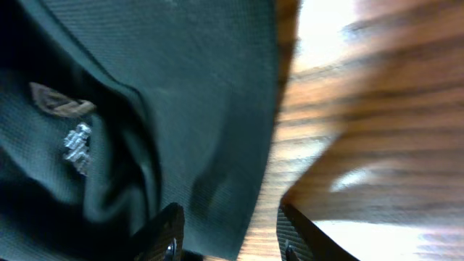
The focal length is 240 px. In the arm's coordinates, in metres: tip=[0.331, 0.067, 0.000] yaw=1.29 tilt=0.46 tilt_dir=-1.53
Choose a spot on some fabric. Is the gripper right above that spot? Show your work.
Fabric: pixel (168, 61)
Where the gripper would land: (236, 203)
Error right in the picture ≈ -0.025 m
Error up in the picture ≈ 0.057 m
Picture right, in the arm's axes = (cos(yaw), sin(yaw)) = (cos(1.29), sin(1.29)) = (0.277, 0.961)
Picture up, in the arm's axes = (-sin(yaw), cos(yaw)) = (-0.961, 0.277)
Move = error right × picture right + error up × picture up = -0.025 × (0.277, 0.961) + 0.057 × (-0.961, 0.277) = (-0.062, -0.008) m
Goal = tip + move = (0.331, 0.067) + (-0.062, -0.008) = (0.269, 0.059) m
Length of the move = √((-0.062)² + (-0.008)²) = 0.063 m
Lined up (within 0.02 m)? 0.063 ≥ 0.02, so no
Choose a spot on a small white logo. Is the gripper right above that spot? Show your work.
Small white logo: pixel (76, 156)
Where the gripper would land: (236, 203)
Error right in the picture ≈ -0.067 m
Error up in the picture ≈ 0.016 m
Picture right, in the arm's axes = (cos(yaw), sin(yaw)) = (cos(1.29), sin(1.29)) = (0.277, 0.961)
Picture up, in the arm's axes = (-sin(yaw), cos(yaw)) = (-0.961, 0.277)
Move = error right × picture right + error up × picture up = -0.067 × (0.277, 0.961) + 0.016 × (-0.961, 0.277) = (-0.034, -0.060) m
Goal = tip + move = (0.331, 0.067) + (-0.034, -0.060) = (0.297, 0.007) m
Length of the move = √((-0.034)² + (-0.060)²) = 0.069 m
Lined up (within 0.02 m)? 0.069 ≥ 0.02, so no
